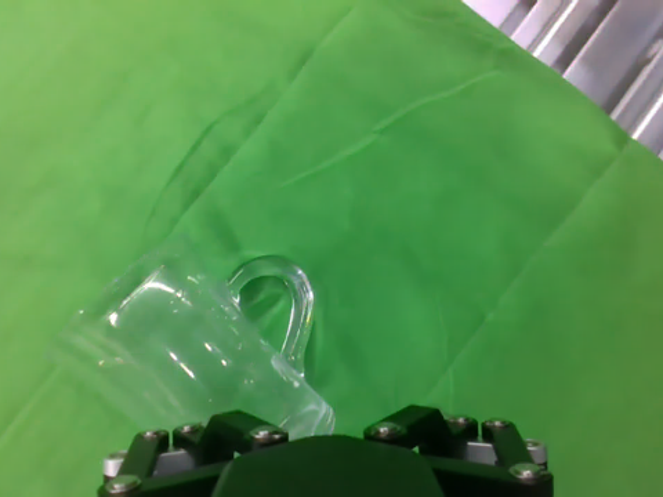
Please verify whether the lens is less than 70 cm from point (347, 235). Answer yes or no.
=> Yes.
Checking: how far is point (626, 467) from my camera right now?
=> About 36.9 cm from the camera.
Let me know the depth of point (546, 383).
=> 37.0 cm from the camera.
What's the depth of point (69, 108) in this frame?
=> I'd say 36.6 cm.
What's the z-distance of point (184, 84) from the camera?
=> Close to 36.9 cm.
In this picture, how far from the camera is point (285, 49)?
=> 37.2 cm, roughly.
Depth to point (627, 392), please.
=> 37.1 cm.
